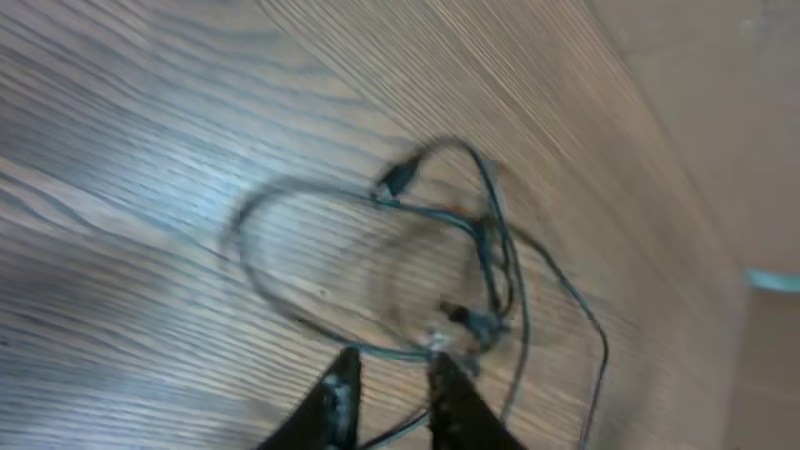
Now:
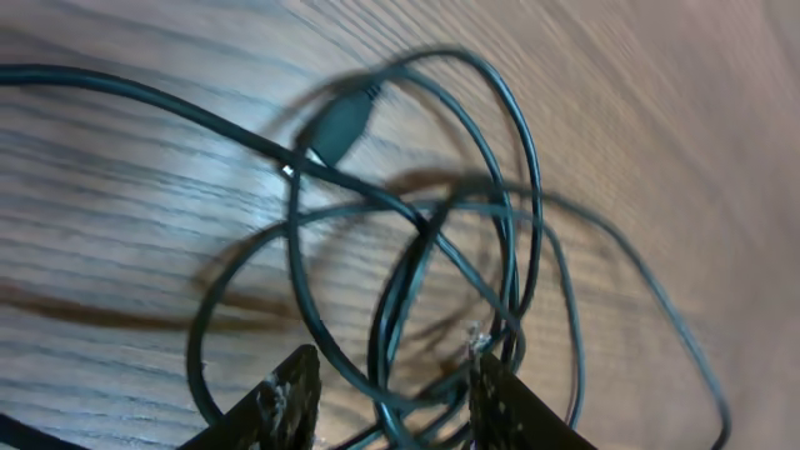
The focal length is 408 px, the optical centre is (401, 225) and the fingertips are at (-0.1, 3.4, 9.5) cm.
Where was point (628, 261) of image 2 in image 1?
[539, 253]
